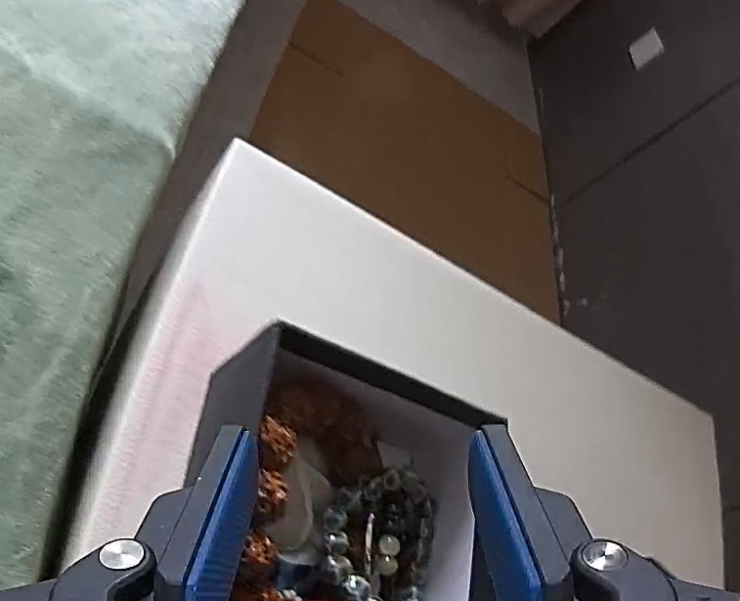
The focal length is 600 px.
### Can you tell how far point (278, 498) is from the camera, in centimetres? Round it.
17

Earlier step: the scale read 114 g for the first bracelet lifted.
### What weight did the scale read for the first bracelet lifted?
114 g

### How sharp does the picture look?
The picture looks somewhat soft and grainy, without much fine detail.

### In this image, which is closer: the box at (239, 387) or the white table at (610, 463)?
box

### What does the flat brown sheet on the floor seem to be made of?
It seems to be made of cardboard.

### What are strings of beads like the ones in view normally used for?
Wearing as jewelry

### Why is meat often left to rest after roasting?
Resting helps the meat hold on to its juices when it is cut.

